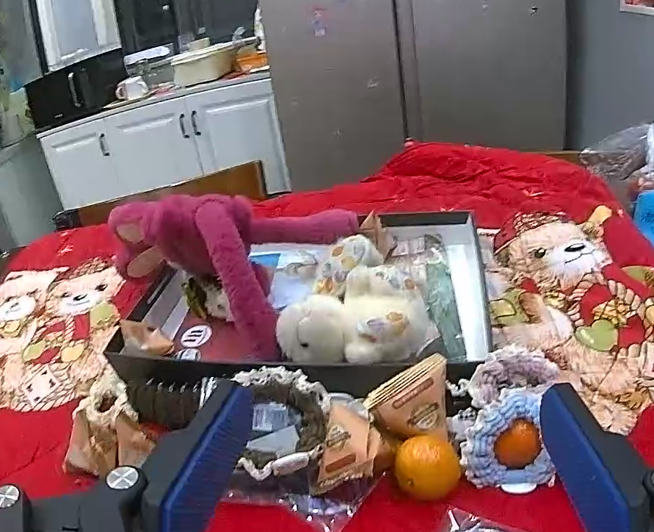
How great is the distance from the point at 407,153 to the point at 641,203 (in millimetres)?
329

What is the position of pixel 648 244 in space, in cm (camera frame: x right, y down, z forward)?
(31.2, -2.1, 36.0)

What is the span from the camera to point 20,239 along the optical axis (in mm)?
1944

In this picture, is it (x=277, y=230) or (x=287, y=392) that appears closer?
(x=287, y=392)

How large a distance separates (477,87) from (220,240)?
3.684ft

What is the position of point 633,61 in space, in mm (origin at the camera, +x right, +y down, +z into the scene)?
(718, -501, 819)

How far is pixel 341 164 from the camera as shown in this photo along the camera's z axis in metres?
1.402

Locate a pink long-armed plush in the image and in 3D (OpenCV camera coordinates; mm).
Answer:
(226,238), at (-78, -21, 341)

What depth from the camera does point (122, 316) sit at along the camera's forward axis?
1.476 feet

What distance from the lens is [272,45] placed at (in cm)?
121.1

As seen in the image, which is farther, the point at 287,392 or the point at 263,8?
the point at 263,8

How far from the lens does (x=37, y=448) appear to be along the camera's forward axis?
0.314 metres

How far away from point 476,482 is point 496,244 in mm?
263

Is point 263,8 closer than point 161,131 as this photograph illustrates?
Yes

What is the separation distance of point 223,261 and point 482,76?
3.727 feet

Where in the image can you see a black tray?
(366, 378)

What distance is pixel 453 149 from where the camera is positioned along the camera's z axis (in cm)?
59.5

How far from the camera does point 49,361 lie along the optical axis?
0.408m

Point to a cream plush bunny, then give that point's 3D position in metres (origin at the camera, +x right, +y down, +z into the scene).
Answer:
(351,319), at (0.016, 0.036, 0.302)

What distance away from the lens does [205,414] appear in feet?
0.324
